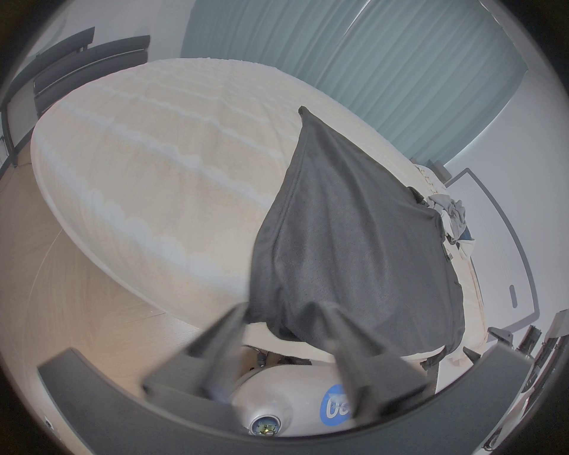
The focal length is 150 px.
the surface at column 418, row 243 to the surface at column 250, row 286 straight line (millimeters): 346
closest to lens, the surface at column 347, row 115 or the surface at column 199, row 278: surface at column 199, row 278
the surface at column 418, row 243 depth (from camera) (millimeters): 260
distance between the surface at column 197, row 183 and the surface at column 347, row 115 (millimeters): 880
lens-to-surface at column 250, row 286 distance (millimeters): 104
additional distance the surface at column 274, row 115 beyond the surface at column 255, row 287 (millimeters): 144
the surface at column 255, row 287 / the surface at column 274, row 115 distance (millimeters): 290
